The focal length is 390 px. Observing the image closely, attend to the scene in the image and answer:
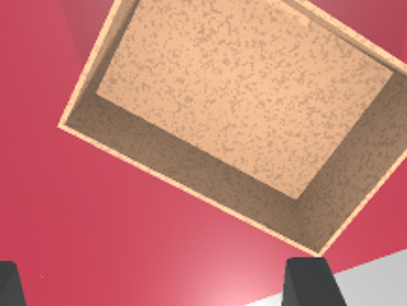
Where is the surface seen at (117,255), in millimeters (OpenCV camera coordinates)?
(-56, 67, 256)

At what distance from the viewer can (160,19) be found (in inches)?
7.60

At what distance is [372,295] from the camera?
26.7cm

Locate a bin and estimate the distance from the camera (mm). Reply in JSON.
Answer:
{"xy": [246, 91], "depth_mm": 207}

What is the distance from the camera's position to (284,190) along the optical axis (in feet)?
0.759

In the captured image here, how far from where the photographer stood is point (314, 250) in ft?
0.620

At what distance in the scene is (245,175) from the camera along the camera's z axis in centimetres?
22.3

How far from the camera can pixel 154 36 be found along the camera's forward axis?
0.196 m

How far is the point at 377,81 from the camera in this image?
20.4 cm

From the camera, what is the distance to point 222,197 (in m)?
0.184
